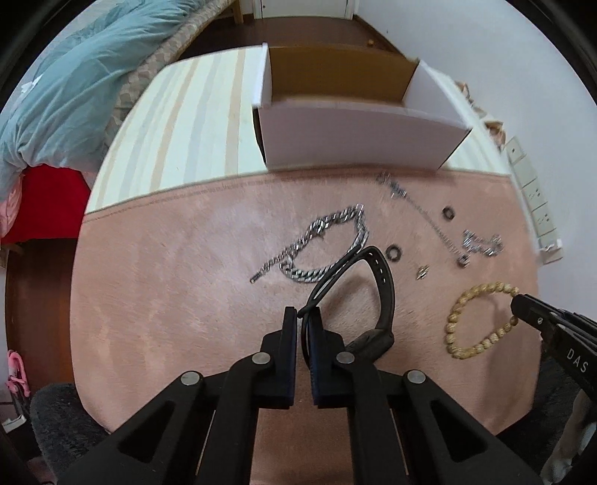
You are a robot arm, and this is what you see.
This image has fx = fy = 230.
Q: Between point <176, 101> and point <449, 378>, which is further from where the shot was taken? Answer in a sentence.
A: Point <176, 101> is further.
Q: Give the depth of point <428, 228> relative to the camera. I need it in centimetres. A rough figure will do. Answer in a sentence.
A: It's about 18 centimeters away.
Q: Checking: how far is point <392, 68> from my camera right now, in centimetres? A rough figure will do. Tell me briefly.
A: 18 centimeters, roughly.
Q: Point <202, 178> — depth, in centimetres? A rough figure will do. Tell me briefly.
A: 19 centimeters from the camera.
Q: How much is the distance from point <450, 363> to point <392, 68>, in centimetres? A rough figure will do. Tell me briefly.
A: roughly 31 centimeters
Q: If you stretched a string from point <449, 378> straight to point <202, 178>, how long would it be, in centimetres? A rough figure will do. Answer in a sentence.
A: I get 29 centimeters.
Q: What distance separates point <450, 363> from the camera, in centimetres? A rough figure will do. Answer in a sentence.
A: The depth is 15 centimeters.
